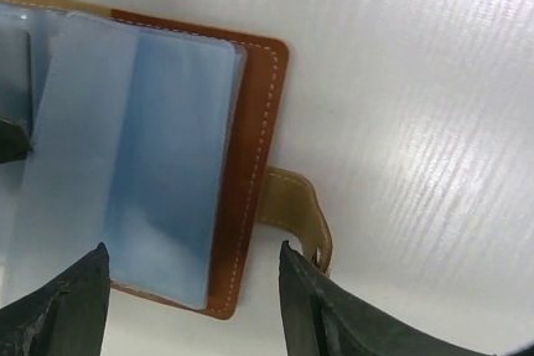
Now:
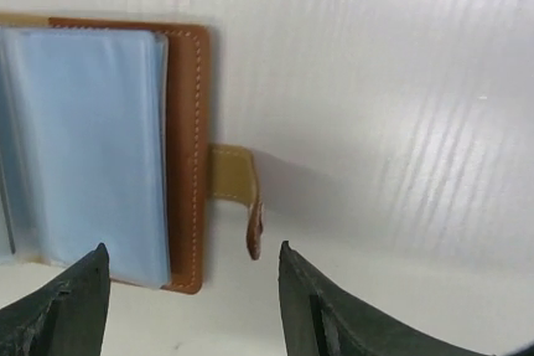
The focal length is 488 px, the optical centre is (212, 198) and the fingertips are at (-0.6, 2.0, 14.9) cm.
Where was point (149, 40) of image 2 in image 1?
[229, 49]
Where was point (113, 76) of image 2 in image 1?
[181, 83]
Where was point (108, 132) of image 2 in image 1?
[168, 141]
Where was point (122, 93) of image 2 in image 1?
[188, 103]
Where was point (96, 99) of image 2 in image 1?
[158, 105]
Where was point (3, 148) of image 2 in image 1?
[39, 142]
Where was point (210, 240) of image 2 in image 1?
[249, 266]
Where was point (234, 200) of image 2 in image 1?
[284, 228]
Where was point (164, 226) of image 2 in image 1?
[209, 248]
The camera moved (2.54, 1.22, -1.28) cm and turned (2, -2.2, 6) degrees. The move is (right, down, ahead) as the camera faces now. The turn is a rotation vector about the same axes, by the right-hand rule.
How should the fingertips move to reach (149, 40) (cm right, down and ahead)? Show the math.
Same point in image 1: (229, 49)
Lens distortion: small
With the camera's turn undone = (229, 49) rotated by (-2, 2.2, -6) degrees = (233, 65)
Parallax in x = 233 − 149 = 84 px
Pixels from centre = 233 − 212 = 21 px
Depth = (focal length × move right − pixels from centre × move ahead) / parallax = (488 × 2.54 − 21 × (-1.28)) / 84 = (1239.52 − (-26.88)) / 84 = 1266.4 / 84 = 15.1 cm
Right of the camera = (x − centre x) × depth / focal length = (149 − 212) × 15.1 / 488 = -1.9 cm
Down from the camera = (y − centre y) × depth / focal length = (40 − 198) × 15.1 / 488 = -4.9 cm
From the fingertips = (right, down, depth) − fingertips = (-1.9, -4.9, 15.1) − (-0.6, 2.0, 14.9) = (-1.3, -6.9, 0.2) cm
Between the fingers? no
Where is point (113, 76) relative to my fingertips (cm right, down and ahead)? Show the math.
Same point in image 1: (181, 83)
Lens distortion: small
With the camera's turn undone = (181, 83) rotated by (-2, 2.2, -6) degrees = (189, 104)
Parallax in x = 189 − 113 = 76 px
Pixels from centre = 189 − 212 = -23 px
Depth = (focal length × move right − pixels from centre × move ahead) / parallax = (488 × 2.54 − (-23) × (-1.28)) / 76 = (1239.52 − 29.44) / 76 = 1210.08 / 76 = 15.9 cm
Right of the camera = (x − centre x) × depth / focal length = (113 − 212) × 15.9 / 488 = -3.2 cm
Down from the camera = (y − centre y) × depth / focal length = (76 − 198) × 15.9 / 488 = -4.0 cm
From the fingertips = (right, down, depth) − fingertips = (-3.2, -4.0, 15.9) − (-0.6, 2.0, 14.9) = (-2.6, -6.0, 1.0) cm
Between the fingers? no
